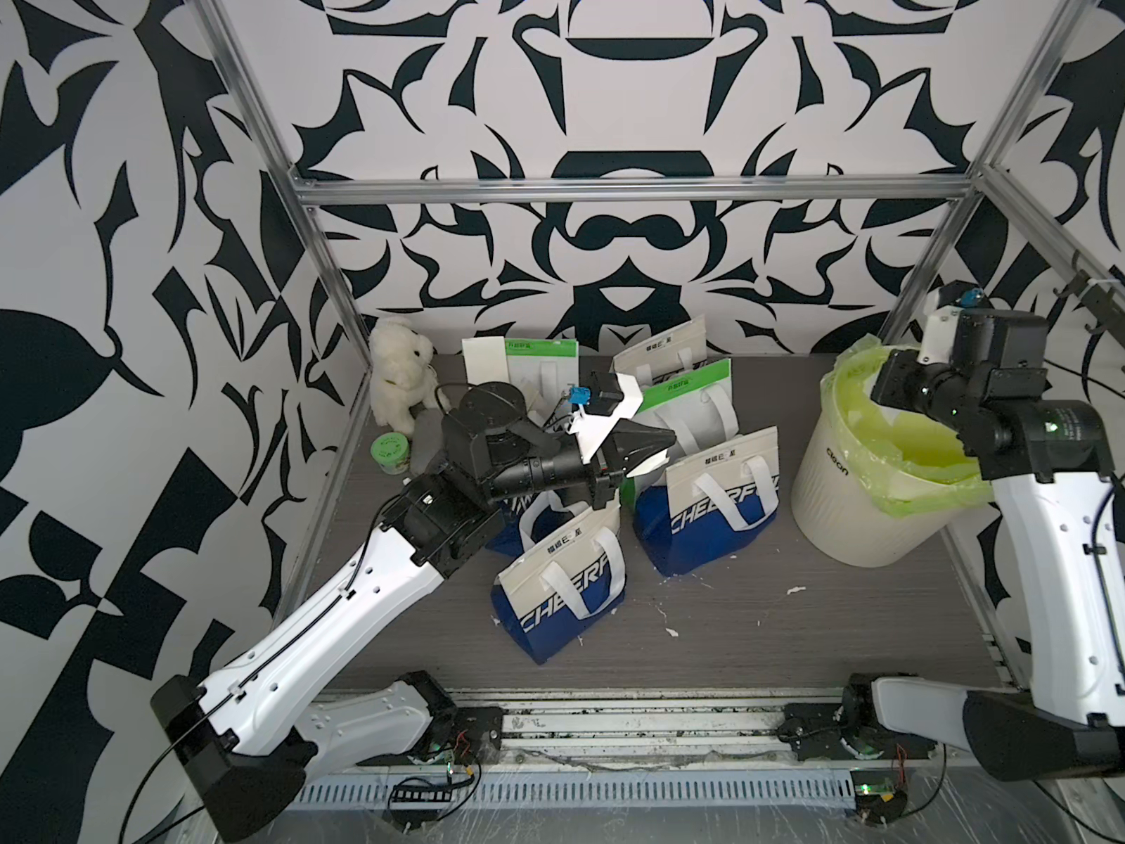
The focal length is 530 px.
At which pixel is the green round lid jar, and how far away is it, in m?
(391, 454), 1.008 m
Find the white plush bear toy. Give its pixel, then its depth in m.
(403, 375), 0.975 m
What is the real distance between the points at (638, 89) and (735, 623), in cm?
86.9
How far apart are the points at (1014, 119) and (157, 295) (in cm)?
128.9
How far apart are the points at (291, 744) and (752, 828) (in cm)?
56.7
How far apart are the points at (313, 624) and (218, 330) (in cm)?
59.1
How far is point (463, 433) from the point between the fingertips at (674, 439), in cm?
23.1
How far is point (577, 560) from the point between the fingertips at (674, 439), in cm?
23.9
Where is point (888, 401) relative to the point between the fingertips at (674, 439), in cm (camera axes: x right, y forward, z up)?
24.8, 3.8, 4.1
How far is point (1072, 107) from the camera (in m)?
0.78
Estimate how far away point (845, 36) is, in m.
0.80
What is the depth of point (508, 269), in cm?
111.2
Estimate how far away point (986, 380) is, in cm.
47.2
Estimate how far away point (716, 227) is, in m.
1.05
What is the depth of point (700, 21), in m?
0.78
